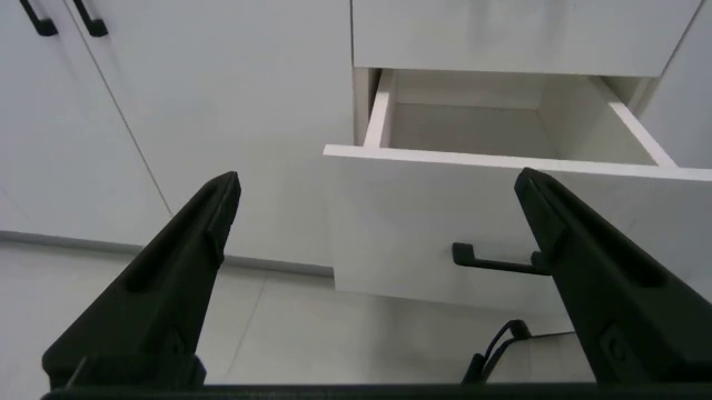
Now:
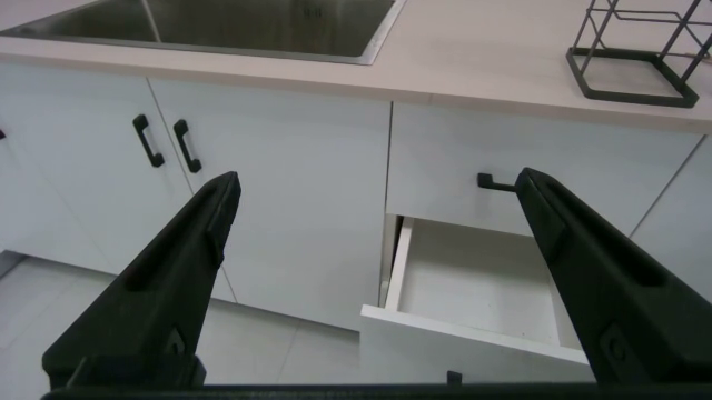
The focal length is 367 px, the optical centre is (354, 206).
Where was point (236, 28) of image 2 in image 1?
out of view
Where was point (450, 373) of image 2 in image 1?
[455, 249]
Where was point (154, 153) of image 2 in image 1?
[40, 18]
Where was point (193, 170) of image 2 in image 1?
[95, 34]
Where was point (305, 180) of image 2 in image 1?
[244, 31]
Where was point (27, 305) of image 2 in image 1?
out of view
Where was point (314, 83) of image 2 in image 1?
out of view
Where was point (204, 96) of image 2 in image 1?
out of view
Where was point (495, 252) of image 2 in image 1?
[494, 148]
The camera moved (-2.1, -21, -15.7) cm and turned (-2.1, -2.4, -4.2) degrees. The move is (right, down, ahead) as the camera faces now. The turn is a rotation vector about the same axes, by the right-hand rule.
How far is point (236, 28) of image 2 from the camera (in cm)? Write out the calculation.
Same point in image 1: out of view, so can't triangulate
Estimated depth ≈ 91.1 cm
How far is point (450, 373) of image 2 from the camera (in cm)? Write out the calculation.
Same point in image 1: (455, 249)
Lens distortion: small
With the camera's turn undone = (455, 249) rotated by (2.1, 2.4, 4.2) degrees = (468, 244)
Disparity in y = 244 - 373 = -129 px
Pixels from centre = 244 - 206 = 38 px
Depth = (focal length · move down - pixels from centre · move ahead) / disparity = (367 · (-21) - 38 · (-15.7)) / (-129) = (-7707 - (-596.6)) / (-129) = -7110.4 / (-129) = 55.1 cm
